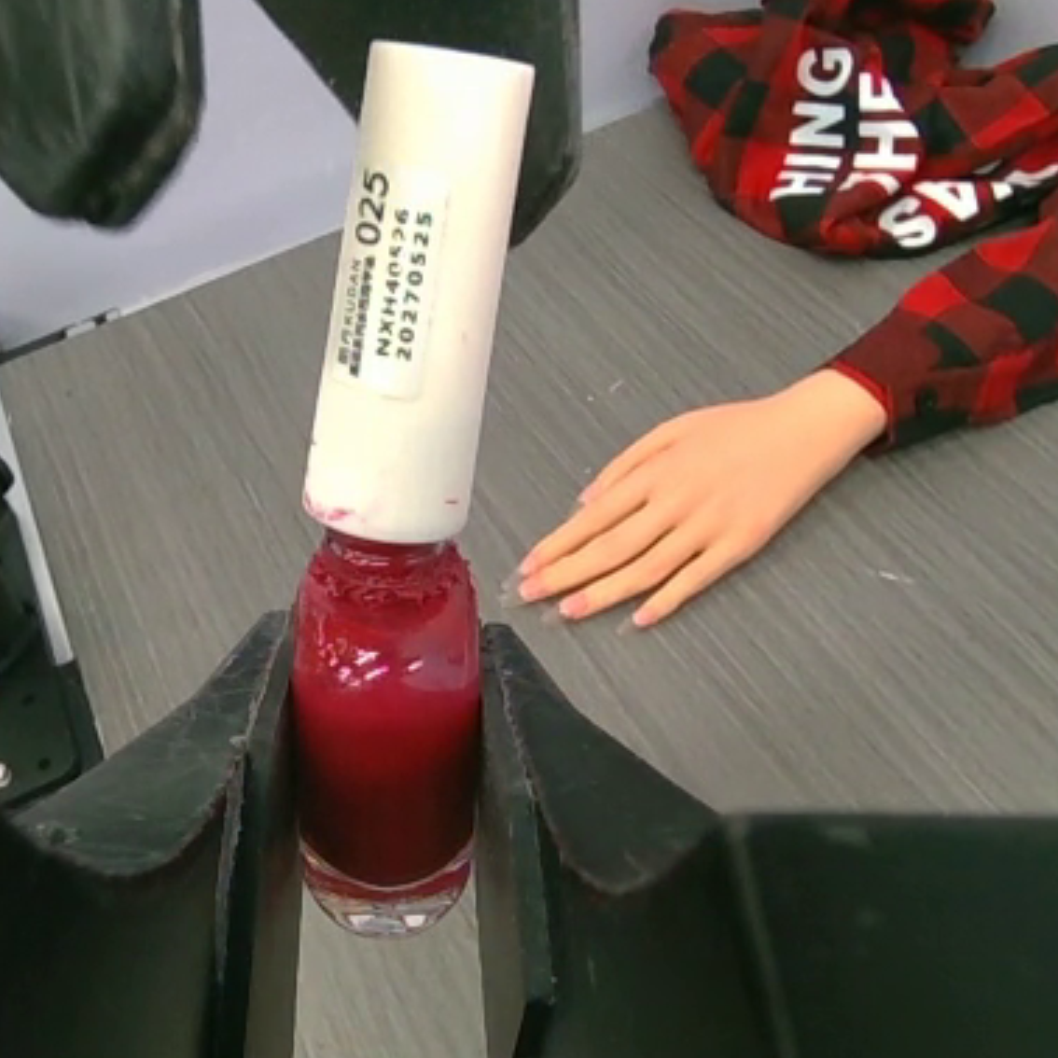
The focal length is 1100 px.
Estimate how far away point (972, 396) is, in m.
0.547
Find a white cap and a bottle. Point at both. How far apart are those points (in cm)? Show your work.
White cap: pixel (446, 113), depth ~ 9.1 cm
Bottle: pixel (390, 608), depth ~ 10.6 cm
Offset in the image plane ~ 4.3 cm
Depth offset = 10.6 - 9.1 = 1.5 cm
Distance = sqrt(offset in the image plane**2 + depth offset**2) = sqrt(4.3**2 + 1.5**2) = 4.6 cm
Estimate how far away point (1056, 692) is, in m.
0.469
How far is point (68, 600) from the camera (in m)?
0.589
